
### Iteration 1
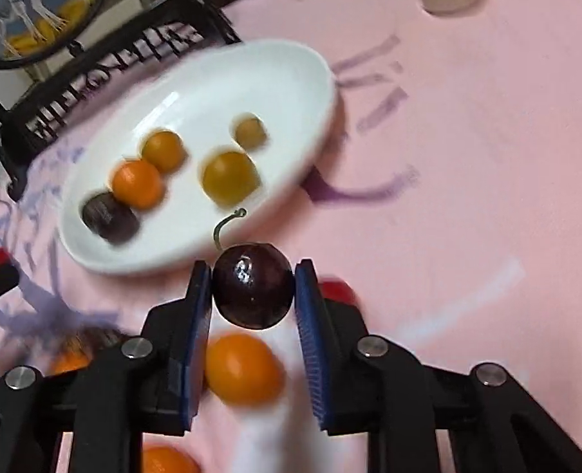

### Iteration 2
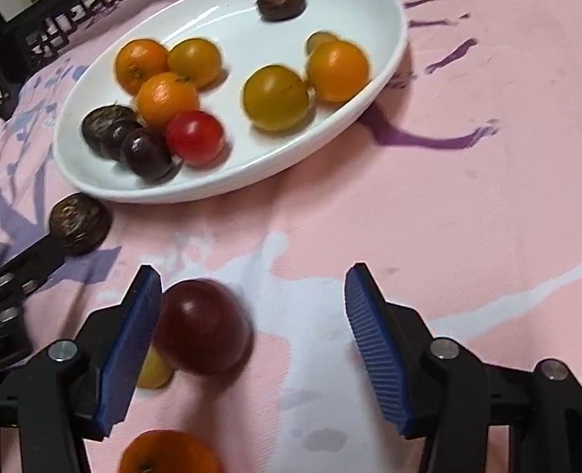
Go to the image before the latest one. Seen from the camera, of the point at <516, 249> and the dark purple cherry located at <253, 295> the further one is the point at <516, 249>.
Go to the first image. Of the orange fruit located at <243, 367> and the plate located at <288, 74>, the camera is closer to the orange fruit.
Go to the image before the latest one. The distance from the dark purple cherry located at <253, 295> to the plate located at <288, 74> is 25.6 centimeters.
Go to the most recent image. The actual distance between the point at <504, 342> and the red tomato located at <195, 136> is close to 17.4 centimeters.
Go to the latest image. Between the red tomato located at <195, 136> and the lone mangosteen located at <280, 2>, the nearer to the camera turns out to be the red tomato.
